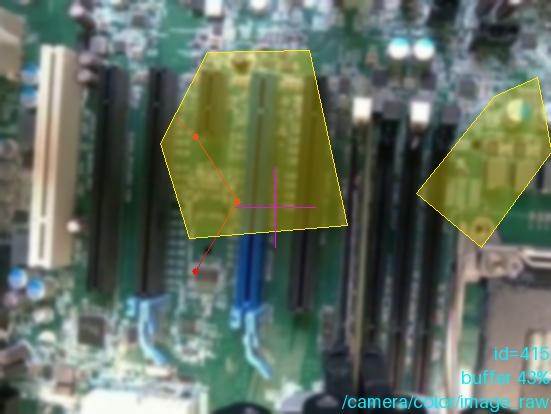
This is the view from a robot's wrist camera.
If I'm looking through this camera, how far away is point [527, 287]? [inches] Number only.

7

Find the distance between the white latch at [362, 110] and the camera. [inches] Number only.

7

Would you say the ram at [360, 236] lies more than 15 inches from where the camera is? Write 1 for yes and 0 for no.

0

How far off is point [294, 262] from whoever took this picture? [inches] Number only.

7

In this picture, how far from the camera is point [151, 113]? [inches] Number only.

8

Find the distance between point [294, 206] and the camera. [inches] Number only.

8

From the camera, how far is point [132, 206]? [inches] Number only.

8

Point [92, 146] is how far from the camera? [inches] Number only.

8

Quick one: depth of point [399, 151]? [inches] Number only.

7

